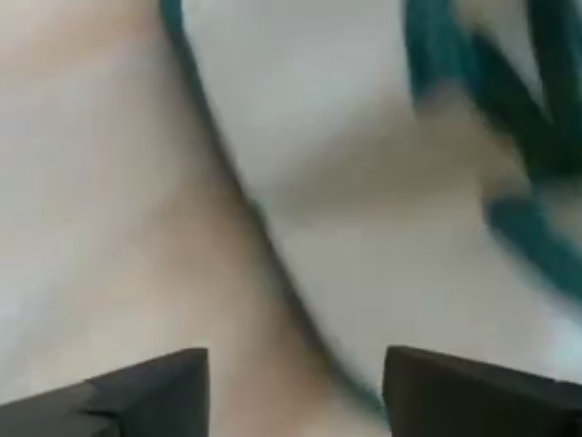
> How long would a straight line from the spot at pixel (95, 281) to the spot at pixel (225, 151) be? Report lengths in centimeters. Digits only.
6.4
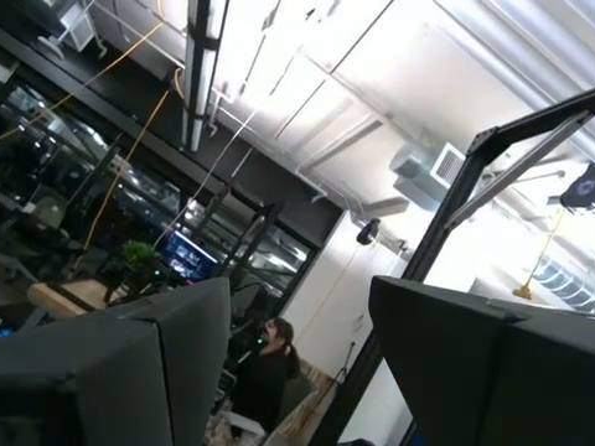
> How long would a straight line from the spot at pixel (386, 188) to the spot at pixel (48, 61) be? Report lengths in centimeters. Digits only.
407.5
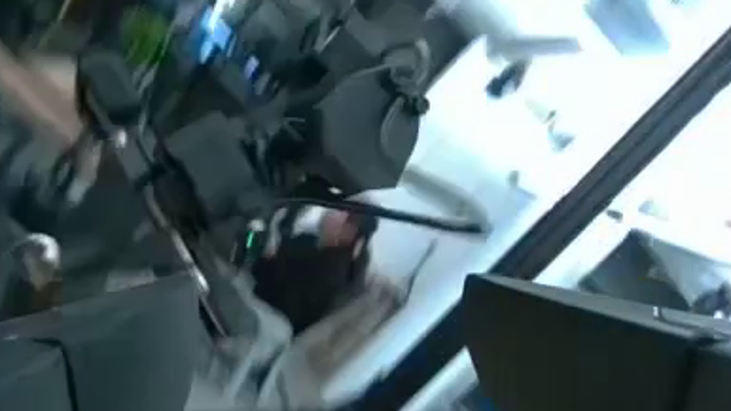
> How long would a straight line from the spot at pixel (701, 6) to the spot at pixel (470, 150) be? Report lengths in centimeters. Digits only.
216.2
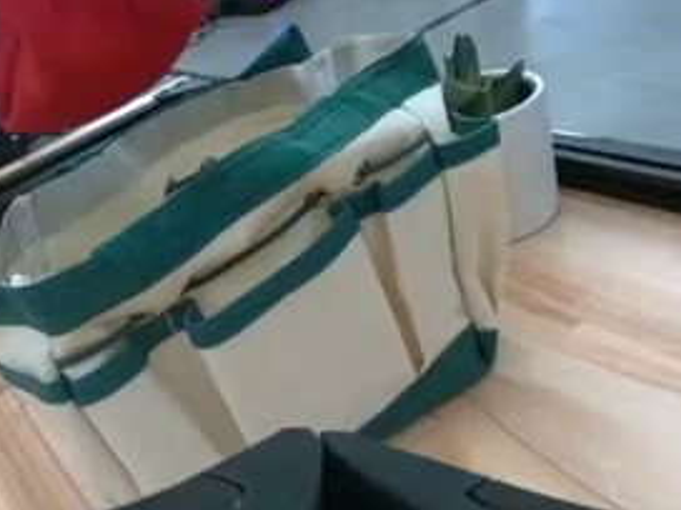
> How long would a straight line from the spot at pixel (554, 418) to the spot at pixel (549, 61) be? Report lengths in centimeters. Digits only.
286.5
